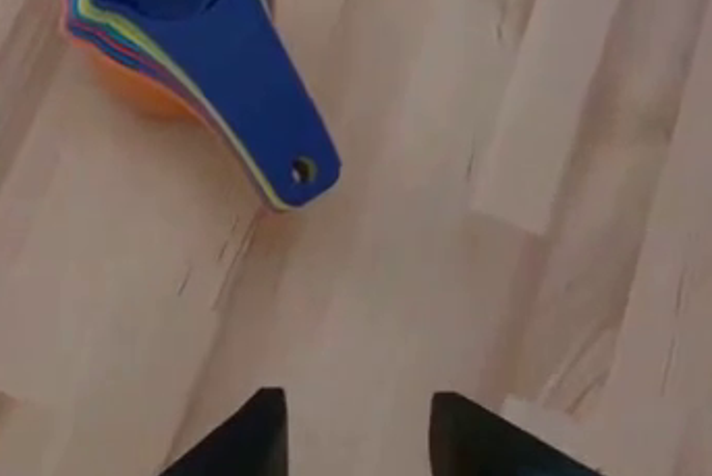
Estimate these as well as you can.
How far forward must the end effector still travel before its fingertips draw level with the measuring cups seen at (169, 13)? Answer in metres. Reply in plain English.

Along the tool axis, the measuring cups seen at (169, 13) sits beyond the tool tip by 0.180 m.

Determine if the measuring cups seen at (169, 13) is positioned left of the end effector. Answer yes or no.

Yes

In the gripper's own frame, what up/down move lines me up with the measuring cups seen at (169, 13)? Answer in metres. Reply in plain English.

For the arm to point straight at the measuring cups seen at (169, 13), its up/down shift in the tool frame is 0.075 m up.

